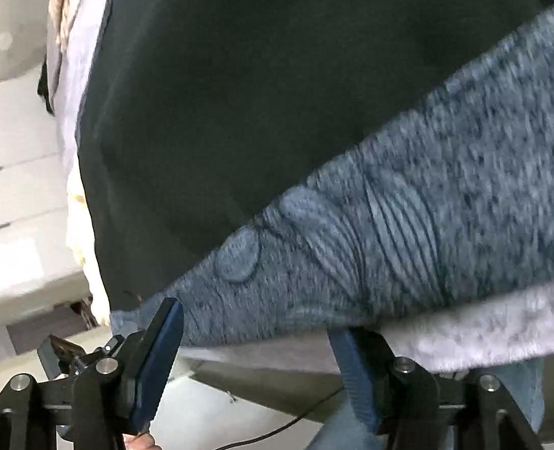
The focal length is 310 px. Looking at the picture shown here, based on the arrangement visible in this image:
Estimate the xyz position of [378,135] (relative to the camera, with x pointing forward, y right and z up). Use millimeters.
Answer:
(83, 29, 25)

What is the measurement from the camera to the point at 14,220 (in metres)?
1.38

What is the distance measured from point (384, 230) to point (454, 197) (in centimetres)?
2.3

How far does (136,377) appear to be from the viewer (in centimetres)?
6.6

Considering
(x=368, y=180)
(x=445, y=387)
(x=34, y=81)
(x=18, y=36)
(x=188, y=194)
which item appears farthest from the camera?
(x=34, y=81)

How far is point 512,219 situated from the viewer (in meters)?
0.06

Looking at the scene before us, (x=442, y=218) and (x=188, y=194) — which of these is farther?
(x=188, y=194)

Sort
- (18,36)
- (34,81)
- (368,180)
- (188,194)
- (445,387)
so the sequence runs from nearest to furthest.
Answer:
(445,387), (368,180), (188,194), (18,36), (34,81)

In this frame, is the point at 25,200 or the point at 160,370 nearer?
the point at 160,370

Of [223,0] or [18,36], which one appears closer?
[223,0]

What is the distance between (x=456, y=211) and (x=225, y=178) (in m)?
0.09

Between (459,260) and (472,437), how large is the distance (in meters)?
0.05

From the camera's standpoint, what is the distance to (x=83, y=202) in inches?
19.04

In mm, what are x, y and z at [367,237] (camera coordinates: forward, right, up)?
(90, 27, -4)

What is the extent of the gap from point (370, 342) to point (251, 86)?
0.306 feet

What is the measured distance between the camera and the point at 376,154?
0.279 feet

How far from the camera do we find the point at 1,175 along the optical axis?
1.35 meters

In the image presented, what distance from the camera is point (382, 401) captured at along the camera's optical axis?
0.06 meters

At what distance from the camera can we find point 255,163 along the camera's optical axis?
0.378 feet

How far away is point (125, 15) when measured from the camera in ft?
0.68

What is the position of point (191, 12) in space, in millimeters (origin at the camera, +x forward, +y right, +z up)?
(104, -33, 87)

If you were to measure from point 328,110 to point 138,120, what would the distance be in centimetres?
10.5

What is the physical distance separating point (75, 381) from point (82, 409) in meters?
0.01
